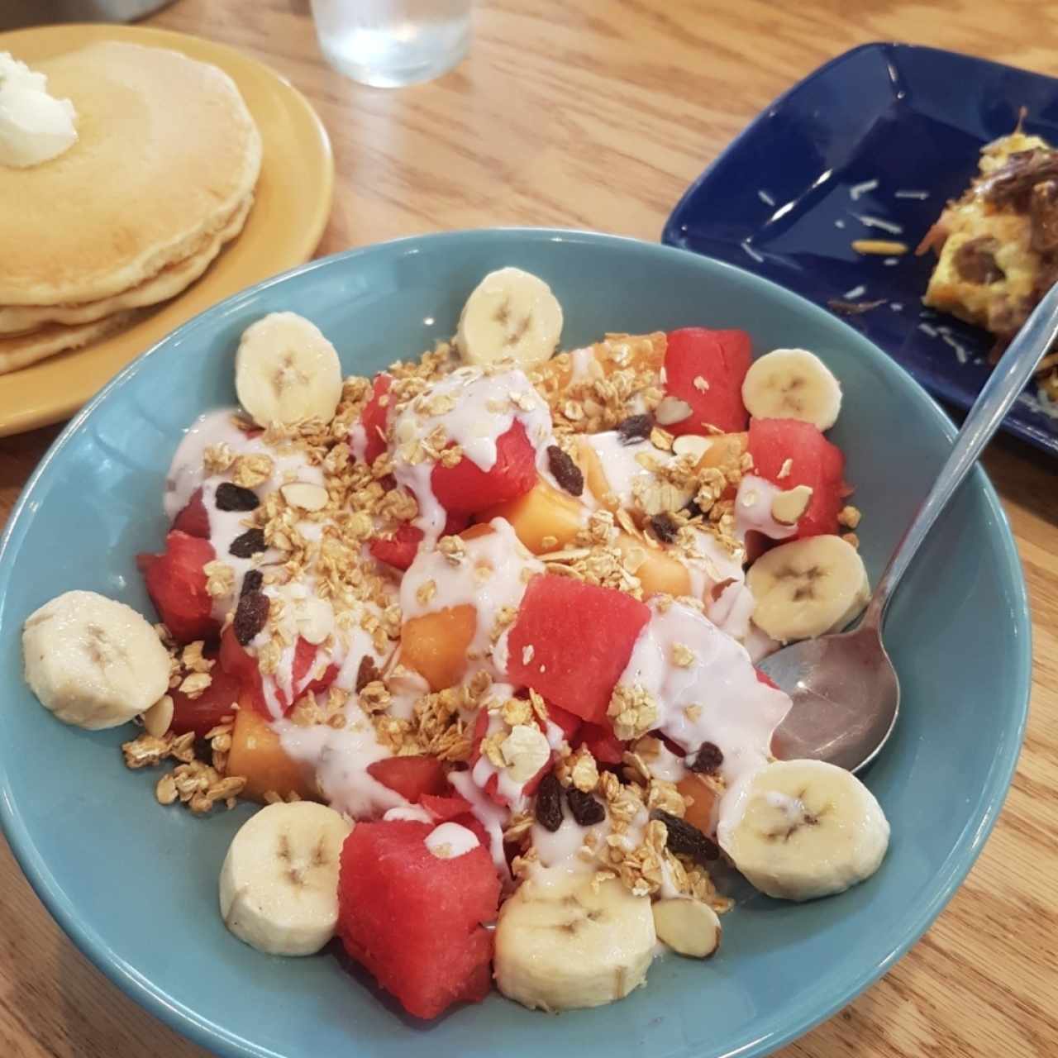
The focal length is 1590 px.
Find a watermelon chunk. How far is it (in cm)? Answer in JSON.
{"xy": [418, 917], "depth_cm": 28.9}
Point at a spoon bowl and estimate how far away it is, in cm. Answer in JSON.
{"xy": [836, 698], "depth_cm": 33.3}
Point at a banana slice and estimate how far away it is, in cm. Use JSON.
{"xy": [803, 828], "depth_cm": 30.3}
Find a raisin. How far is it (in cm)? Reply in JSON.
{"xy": [687, 838], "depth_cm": 31.2}
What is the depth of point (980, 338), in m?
0.442
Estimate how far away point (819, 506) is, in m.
0.358
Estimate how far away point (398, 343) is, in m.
0.400
